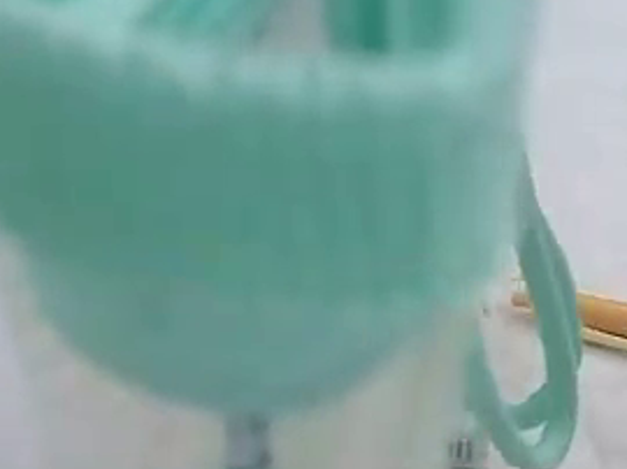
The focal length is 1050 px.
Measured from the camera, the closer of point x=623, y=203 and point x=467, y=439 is point x=467, y=439.
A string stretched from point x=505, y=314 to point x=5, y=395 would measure 16.0 cm.
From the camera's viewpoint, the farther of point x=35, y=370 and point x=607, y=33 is point x=607, y=33.
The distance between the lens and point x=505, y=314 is 33.3 cm.
